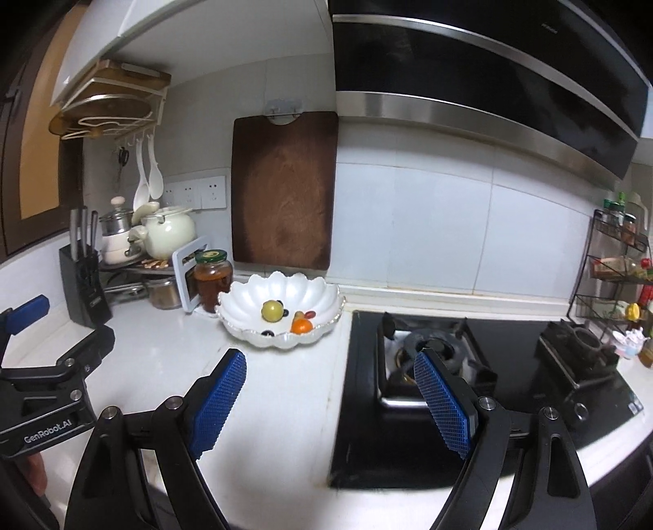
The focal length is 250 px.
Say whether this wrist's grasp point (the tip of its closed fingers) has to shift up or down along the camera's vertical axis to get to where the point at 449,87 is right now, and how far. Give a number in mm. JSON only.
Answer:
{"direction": "up", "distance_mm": 407}

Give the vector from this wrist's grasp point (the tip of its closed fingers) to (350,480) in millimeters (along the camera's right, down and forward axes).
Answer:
(24, 208, 106)

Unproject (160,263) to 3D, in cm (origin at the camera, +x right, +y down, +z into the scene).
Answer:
(-44.1, -4.2, 54.7)

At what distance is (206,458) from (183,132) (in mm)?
791

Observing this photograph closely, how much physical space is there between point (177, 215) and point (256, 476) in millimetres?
599

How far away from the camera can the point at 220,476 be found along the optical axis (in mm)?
226

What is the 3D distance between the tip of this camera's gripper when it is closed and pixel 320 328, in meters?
0.33

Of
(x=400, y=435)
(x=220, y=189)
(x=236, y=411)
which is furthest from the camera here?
(x=220, y=189)

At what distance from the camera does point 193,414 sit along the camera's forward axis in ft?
0.22

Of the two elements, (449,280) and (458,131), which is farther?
(449,280)

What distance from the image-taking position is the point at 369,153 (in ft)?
1.76

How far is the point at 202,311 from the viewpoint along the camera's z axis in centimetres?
59.4

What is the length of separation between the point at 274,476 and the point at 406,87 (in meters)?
0.66

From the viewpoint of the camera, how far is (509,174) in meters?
0.49

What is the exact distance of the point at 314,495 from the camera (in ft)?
0.72

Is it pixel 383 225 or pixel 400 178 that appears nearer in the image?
pixel 400 178

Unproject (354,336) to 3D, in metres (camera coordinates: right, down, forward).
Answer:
(0.054, 0.122, 0.533)

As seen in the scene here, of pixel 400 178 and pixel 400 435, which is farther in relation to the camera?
pixel 400 178

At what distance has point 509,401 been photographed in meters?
0.33

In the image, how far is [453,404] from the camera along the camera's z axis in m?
0.07

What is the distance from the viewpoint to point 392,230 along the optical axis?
0.60 metres

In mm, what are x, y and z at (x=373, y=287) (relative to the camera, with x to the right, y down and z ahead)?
(116, 20, 669)

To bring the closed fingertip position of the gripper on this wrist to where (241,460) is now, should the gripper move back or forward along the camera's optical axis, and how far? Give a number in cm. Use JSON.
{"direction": "forward", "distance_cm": 12.7}

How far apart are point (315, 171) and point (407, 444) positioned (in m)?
0.56

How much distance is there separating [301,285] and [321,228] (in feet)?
0.53

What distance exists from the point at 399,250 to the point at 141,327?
69.3 centimetres

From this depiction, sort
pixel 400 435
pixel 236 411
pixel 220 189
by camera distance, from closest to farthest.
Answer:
pixel 400 435, pixel 236 411, pixel 220 189
